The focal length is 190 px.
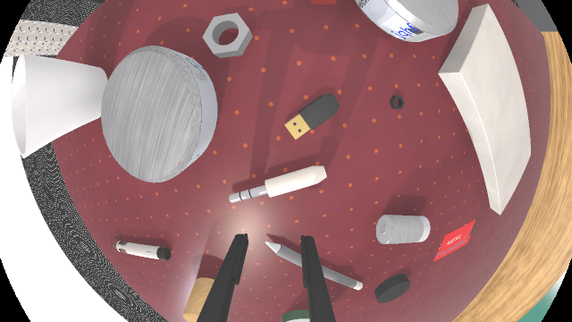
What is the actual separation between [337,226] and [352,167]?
2.15 inches

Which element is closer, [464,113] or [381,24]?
[381,24]

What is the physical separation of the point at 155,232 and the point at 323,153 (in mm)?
181

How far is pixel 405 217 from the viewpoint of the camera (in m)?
0.136

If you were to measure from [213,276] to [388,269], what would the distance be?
0.681 feet

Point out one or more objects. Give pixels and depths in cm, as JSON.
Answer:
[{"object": "plug", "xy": [283, 183], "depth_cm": 12.3}, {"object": "pen", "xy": [326, 270], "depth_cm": 16.0}, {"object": "battery", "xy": [402, 229], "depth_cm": 12.8}, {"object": "nut", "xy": [399, 102], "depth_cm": 11.6}, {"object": "can", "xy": [158, 113], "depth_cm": 8.2}, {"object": "cylinder", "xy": [197, 299], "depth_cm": 14.3}]

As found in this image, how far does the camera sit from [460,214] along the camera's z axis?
160 mm

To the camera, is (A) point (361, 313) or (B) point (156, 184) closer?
(B) point (156, 184)

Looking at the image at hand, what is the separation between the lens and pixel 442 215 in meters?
0.157

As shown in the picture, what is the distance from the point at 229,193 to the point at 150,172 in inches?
2.43

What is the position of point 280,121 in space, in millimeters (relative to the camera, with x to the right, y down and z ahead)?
(-4, -26, 121)

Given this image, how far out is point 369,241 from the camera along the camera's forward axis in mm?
160

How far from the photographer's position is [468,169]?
139mm

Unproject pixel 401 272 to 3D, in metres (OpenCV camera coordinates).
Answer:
(0.154, 0.148, 0.185)

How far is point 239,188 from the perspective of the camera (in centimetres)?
13.6

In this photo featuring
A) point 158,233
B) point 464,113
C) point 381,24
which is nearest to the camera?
point 381,24

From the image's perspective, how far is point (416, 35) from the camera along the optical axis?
0.271 ft

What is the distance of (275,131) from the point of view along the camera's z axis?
0.123 meters
